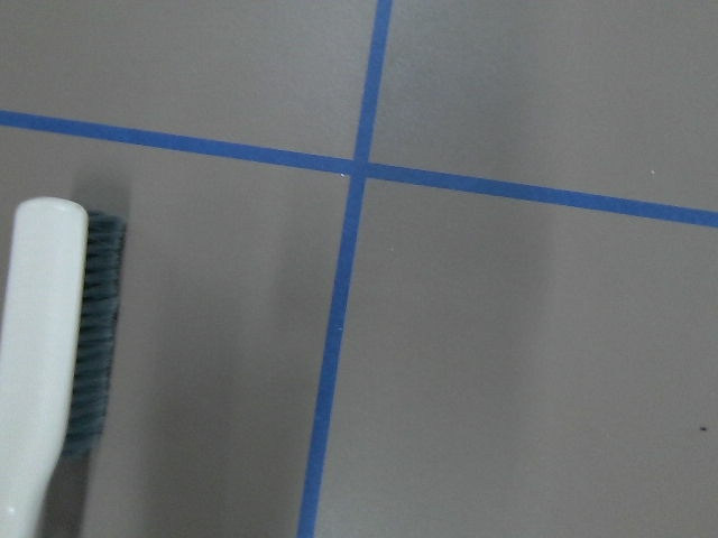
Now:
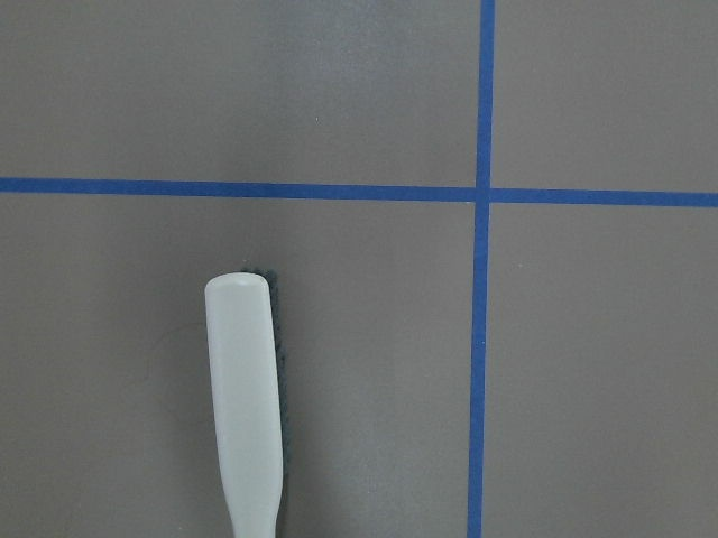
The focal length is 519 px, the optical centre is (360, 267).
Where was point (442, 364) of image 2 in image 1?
[291, 347]
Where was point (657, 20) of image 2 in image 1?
[564, 16]
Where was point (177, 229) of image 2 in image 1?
[31, 163]
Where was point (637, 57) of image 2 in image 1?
[540, 50]
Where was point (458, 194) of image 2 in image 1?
[333, 164]
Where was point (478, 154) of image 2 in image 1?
[360, 126]
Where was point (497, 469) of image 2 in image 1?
[338, 478]
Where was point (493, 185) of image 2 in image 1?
[371, 160]
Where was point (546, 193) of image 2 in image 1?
[429, 175]
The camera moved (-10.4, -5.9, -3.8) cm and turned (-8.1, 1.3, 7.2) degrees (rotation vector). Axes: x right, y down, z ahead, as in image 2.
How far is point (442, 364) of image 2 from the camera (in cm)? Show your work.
Match in image 1: (291, 347)
Lens distortion: small
Corrected for the turn = (291, 347) rotated by (8.1, -1.3, -7.2) degrees = (286, 282)
Disparity in x = 286 − 442 = -156 px
Pixels from centre = 286 − 360 = -74 px
Depth = (focal length × move right − pixels from centre × move ahead) ÷ disparity = (519 × (-10.4) − (-74) × (-3.8)) ÷ (-156) = (-5397.6 − 281.2) ÷ (-156) = -5678.8 ÷ (-156) = 36.4 cm
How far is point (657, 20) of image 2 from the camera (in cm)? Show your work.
Match in image 1: (564, 16)
Lens distortion: small
Corrected for the turn = (564, 16) rotated by (8.1, -1.3, -7.2) degrees = (527, -105)
Disparity in x = 527 − 657 = -130 px
Pixels from centre = 527 − 360 = 167 px
Depth = (focal length × move right − pixels from centre × move ahead) ÷ disparity = (519 × (-10.4) − 167 × (-3.8)) ÷ (-130) = (-5397.6 − (-634.6)) ÷ (-130) = -4763 ÷ (-130) = 36.6 cm
